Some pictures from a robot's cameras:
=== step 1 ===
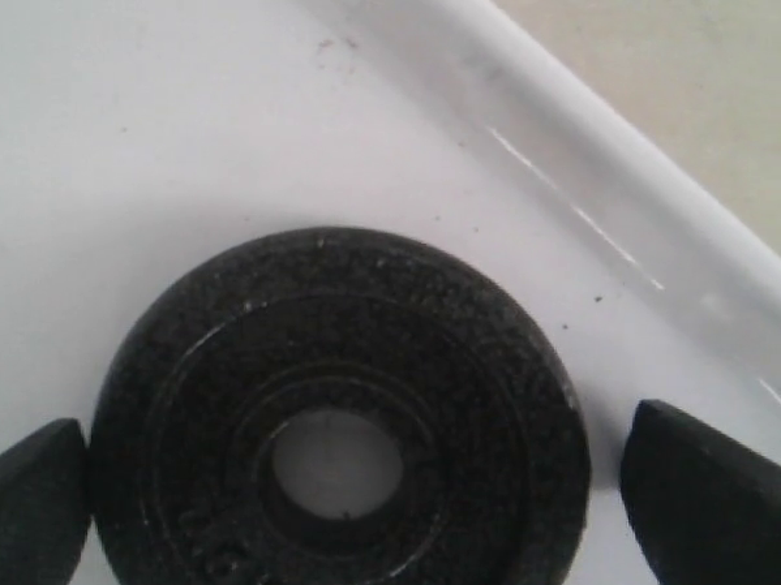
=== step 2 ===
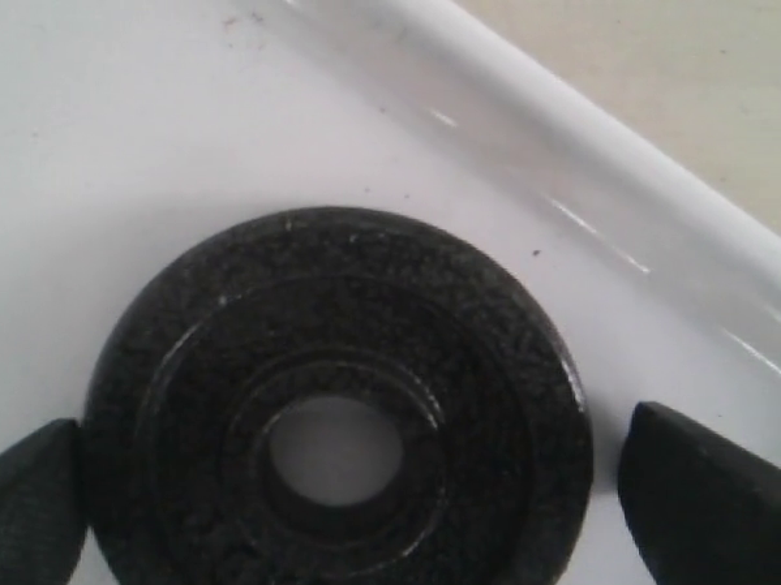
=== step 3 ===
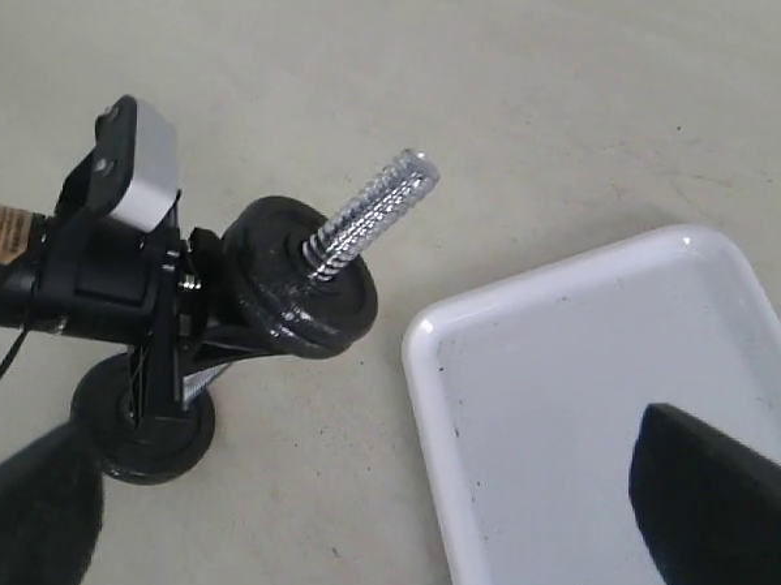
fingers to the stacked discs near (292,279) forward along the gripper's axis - 7 in
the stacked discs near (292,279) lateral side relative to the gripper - left
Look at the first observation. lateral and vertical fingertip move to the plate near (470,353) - right 1 in and up 1 in
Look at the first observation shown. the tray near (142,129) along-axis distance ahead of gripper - 1 in
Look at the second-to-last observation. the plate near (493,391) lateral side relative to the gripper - right
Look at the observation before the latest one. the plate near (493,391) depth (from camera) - 5 in
